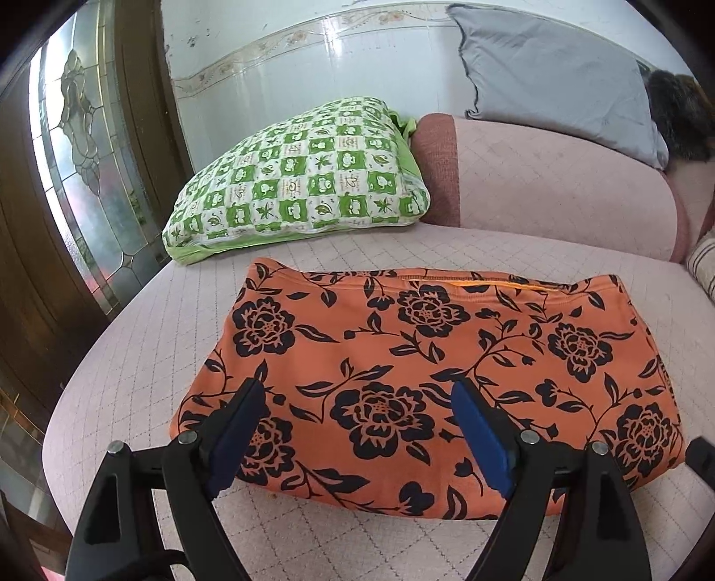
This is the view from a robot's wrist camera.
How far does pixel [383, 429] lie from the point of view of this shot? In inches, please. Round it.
7 inches

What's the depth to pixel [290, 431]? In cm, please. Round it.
17 centimeters

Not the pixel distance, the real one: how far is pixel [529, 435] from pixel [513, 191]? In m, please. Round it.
0.49 meters

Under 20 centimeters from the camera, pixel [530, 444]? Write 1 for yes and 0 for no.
1

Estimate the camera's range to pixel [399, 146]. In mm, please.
485 millimeters

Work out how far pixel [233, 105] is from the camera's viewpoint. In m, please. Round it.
0.70 meters

